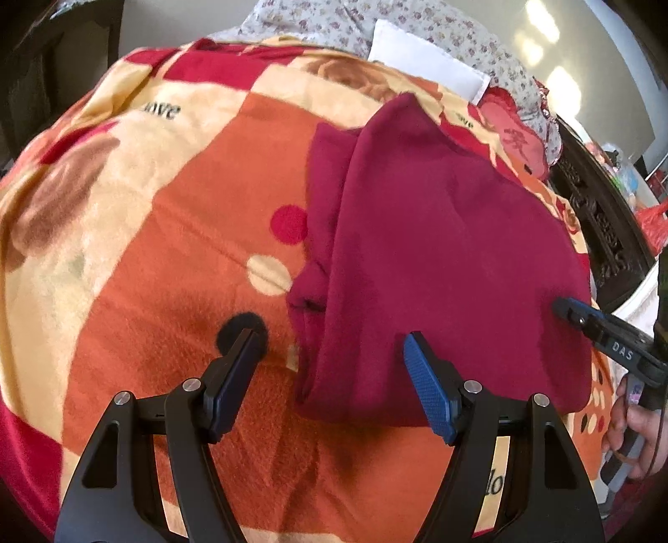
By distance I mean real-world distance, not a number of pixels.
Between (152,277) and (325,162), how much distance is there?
14.2cm

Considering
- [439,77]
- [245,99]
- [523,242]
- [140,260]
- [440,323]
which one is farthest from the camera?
[439,77]

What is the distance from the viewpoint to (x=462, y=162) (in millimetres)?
208

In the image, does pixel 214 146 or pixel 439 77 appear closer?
pixel 214 146

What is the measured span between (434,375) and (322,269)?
0.084m

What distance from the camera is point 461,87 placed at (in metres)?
0.571

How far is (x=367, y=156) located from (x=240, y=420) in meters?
0.180

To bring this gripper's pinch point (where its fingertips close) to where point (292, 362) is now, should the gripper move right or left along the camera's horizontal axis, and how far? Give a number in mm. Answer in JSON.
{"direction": "left", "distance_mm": 21}

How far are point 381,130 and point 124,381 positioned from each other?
23.4 centimetres

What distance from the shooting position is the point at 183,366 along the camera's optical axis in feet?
0.361

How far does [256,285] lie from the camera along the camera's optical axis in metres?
0.146

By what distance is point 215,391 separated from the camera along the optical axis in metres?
0.070

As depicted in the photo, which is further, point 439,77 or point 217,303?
point 439,77

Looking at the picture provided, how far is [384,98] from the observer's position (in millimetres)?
299

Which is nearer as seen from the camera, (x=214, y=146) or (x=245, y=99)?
(x=214, y=146)

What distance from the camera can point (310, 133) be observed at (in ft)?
0.670

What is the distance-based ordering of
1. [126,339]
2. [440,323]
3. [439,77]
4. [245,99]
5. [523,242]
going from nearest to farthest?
[126,339], [440,323], [245,99], [523,242], [439,77]

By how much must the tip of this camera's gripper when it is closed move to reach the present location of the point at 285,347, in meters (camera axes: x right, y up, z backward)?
(-0.024, -0.006, -0.005)

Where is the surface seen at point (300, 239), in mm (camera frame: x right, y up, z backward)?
(-20, 22, -171)

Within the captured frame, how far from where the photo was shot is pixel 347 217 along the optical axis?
143 millimetres

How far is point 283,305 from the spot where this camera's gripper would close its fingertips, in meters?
0.035

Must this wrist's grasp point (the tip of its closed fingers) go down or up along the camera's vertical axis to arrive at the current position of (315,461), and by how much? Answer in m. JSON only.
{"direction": "down", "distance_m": 0.067}

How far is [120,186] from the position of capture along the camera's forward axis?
125 mm

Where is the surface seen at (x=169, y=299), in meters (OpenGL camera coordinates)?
(-0.089, -0.015, -0.122)

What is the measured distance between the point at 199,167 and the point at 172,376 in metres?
0.141

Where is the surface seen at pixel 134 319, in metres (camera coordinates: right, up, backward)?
(-0.106, -0.025, -0.108)

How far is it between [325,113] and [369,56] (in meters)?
0.610
